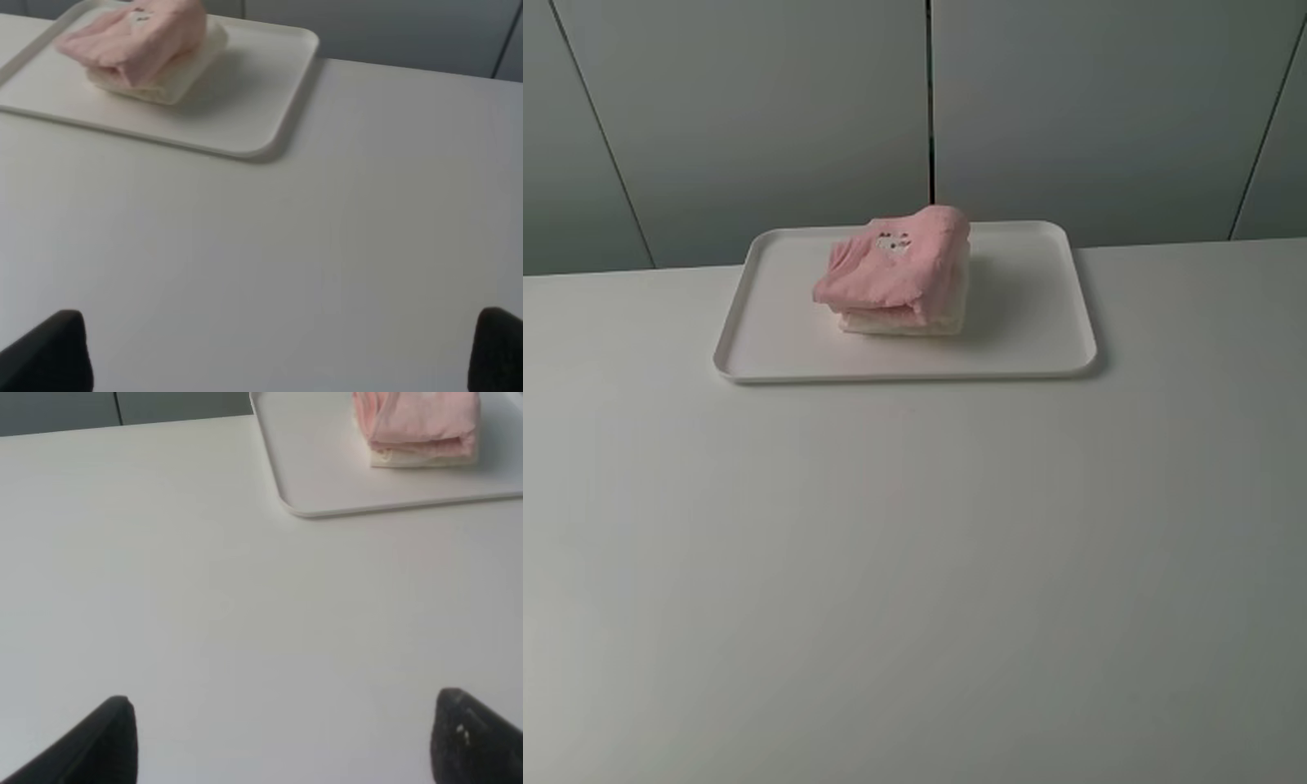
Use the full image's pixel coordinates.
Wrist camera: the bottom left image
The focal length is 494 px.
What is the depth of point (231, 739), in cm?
39.0
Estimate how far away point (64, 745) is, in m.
0.096
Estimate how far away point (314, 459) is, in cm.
61.2
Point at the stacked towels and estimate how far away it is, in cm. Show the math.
Pixel: (417, 424)
Edges: (360, 429), (478, 429)
Span in the image = 478 - 360 = 118 px
Real span ~ 12.9 cm
Depth = focal length * real span / span in the image = 494 * 12.9 / 118 = 54.0 cm
